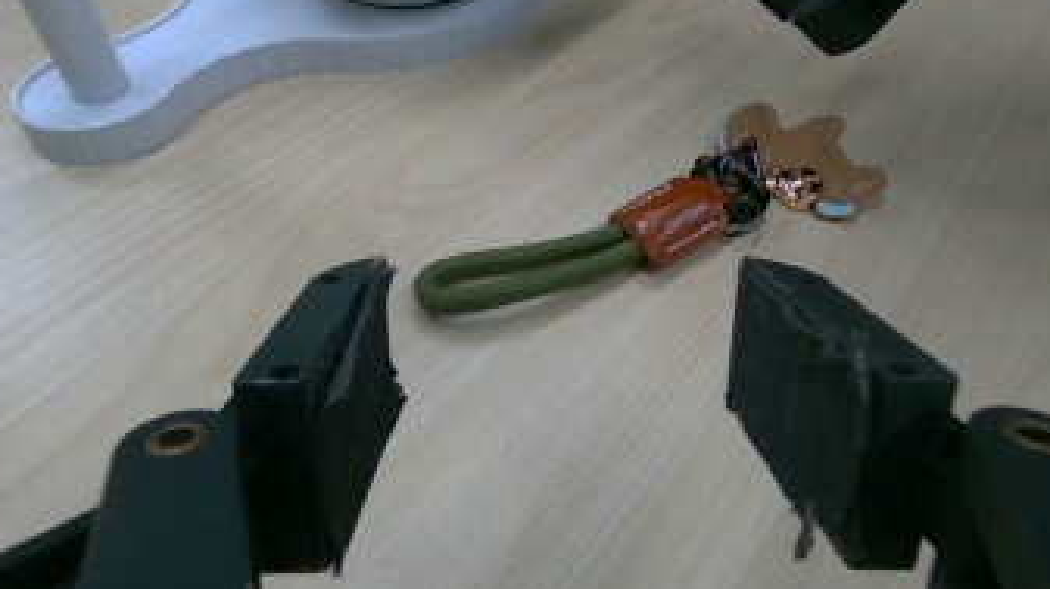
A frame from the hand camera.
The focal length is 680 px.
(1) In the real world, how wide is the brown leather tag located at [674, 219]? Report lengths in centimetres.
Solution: ~2.2 cm
